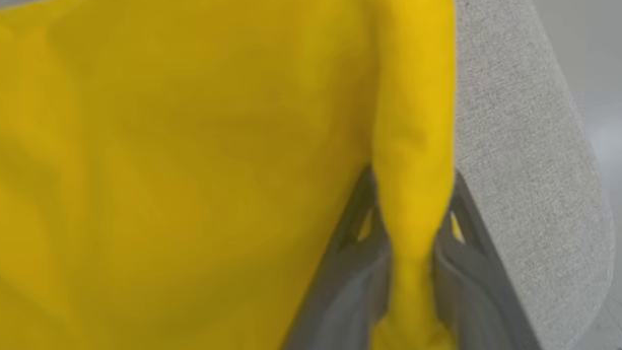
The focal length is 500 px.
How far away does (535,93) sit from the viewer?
240 mm

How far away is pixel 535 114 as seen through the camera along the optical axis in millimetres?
238

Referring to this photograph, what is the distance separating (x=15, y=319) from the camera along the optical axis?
0.534 feet

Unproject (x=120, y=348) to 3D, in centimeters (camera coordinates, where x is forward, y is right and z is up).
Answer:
(16.7, -5.7, -5.2)

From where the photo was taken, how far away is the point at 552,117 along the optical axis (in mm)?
240

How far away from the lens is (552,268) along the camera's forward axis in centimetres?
22.8

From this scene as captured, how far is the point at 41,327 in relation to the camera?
0.537 feet

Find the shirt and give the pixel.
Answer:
(45, 192)

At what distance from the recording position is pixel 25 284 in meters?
0.162

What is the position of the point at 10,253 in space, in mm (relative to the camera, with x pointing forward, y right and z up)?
(162, -86, -22)

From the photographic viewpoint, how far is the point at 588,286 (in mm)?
231
